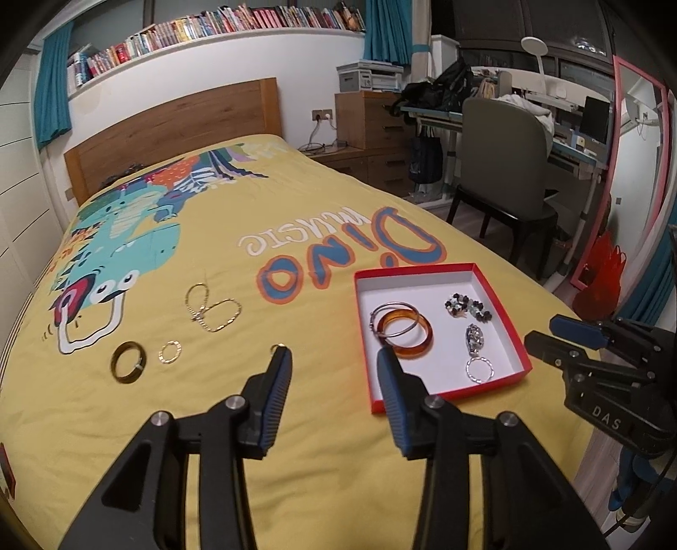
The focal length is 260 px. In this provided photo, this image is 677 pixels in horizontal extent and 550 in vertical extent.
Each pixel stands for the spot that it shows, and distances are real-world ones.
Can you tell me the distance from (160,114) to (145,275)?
1.41m

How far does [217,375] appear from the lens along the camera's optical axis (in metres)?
0.29

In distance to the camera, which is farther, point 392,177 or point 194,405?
point 392,177

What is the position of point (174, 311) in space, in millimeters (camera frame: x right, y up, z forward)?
(-270, -44, 378)

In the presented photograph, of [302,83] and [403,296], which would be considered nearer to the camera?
[403,296]

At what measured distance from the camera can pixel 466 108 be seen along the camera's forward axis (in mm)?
759

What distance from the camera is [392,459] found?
0.22 m

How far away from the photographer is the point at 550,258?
1058 millimetres

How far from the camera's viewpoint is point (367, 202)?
66.4 cm

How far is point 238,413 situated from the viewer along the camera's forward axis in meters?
0.07

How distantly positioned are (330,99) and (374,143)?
534 mm

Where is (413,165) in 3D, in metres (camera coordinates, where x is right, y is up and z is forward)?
(0.534, 0.817, 1.579)

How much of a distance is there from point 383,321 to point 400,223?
299mm

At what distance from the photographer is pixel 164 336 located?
1.119 feet

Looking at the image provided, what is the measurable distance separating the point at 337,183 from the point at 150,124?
138.4cm

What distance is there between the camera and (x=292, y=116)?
5.167 ft

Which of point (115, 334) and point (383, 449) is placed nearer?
point (383, 449)

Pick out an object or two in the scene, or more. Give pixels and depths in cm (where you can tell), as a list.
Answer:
- small gold ring (277,347)
- gold chain (210,307)
- bedspread (295,423): 25.1 cm
- dark band (128,362)
- thin gold hoop (170,352)
